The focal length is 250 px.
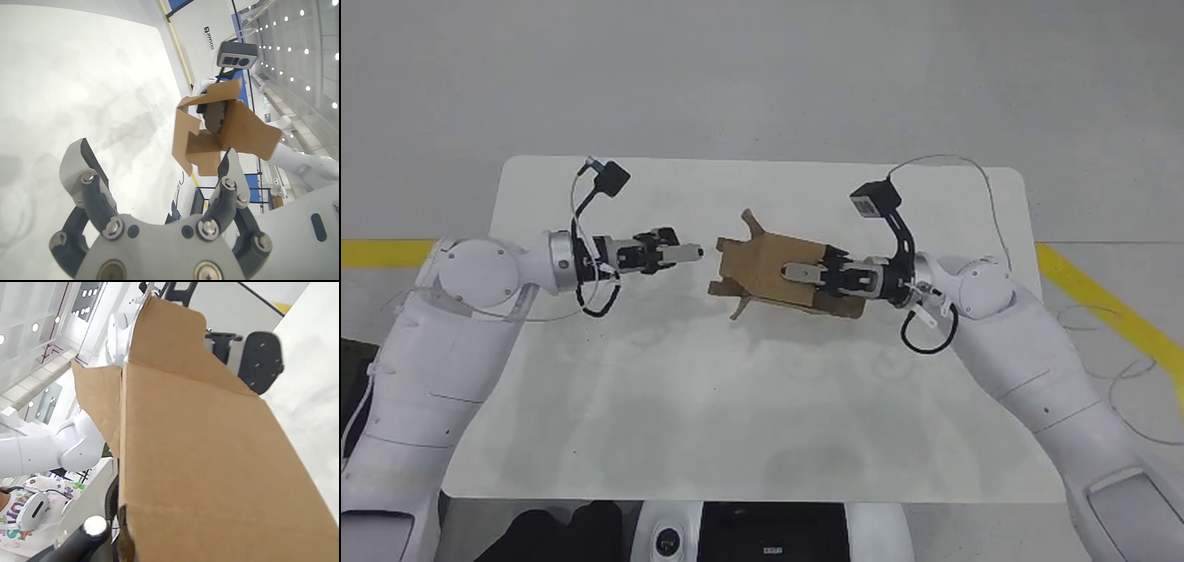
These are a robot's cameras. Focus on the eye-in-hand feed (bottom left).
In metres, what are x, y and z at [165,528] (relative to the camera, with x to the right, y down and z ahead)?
(-0.001, 0.028, 0.063)

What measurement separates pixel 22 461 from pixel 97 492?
49.4 cm

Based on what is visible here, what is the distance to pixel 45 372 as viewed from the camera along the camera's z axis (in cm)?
625.0

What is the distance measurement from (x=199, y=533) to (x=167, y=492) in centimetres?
1.4

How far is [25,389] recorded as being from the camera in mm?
5835

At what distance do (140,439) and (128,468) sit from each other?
1.4 cm

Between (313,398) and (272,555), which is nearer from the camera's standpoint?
(272,555)

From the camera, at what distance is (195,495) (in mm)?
72

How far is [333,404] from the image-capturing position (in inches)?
12.74

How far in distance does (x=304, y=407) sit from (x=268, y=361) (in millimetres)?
150

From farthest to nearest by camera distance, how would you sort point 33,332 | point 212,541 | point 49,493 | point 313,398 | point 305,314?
1. point 33,332
2. point 49,493
3. point 305,314
4. point 313,398
5. point 212,541

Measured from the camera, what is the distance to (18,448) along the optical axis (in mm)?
494

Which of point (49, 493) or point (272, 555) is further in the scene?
point (49, 493)

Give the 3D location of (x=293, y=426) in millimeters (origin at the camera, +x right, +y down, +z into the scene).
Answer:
(171, 6, 363)

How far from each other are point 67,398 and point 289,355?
625.3 cm

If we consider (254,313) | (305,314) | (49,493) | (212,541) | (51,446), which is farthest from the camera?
(254,313)

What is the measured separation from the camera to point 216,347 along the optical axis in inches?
11.05

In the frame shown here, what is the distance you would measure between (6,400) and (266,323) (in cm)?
601.5

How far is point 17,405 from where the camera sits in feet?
18.213

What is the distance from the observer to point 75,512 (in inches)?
3.51

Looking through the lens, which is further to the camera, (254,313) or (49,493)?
(254,313)

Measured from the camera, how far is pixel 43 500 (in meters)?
0.860

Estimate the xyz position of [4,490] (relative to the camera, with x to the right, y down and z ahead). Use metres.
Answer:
(-0.644, 0.261, 0.858)
